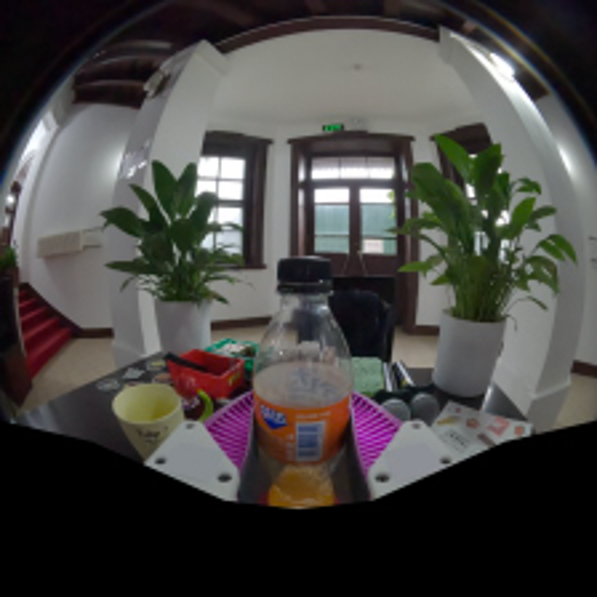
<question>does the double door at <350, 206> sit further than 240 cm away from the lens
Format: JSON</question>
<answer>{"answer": true}</answer>
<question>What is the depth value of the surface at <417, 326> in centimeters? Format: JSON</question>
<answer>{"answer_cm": 315}</answer>
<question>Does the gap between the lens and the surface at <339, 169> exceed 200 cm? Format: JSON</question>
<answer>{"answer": true}</answer>
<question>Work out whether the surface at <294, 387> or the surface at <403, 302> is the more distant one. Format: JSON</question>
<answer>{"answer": "surface at <403, 302>"}</answer>
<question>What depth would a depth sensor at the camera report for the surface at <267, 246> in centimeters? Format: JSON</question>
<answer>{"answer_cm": 352}</answer>
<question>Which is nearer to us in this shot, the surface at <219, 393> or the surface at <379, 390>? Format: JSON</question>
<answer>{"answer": "surface at <379, 390>"}</answer>
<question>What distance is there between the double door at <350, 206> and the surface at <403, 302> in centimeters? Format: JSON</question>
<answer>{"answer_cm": 173}</answer>
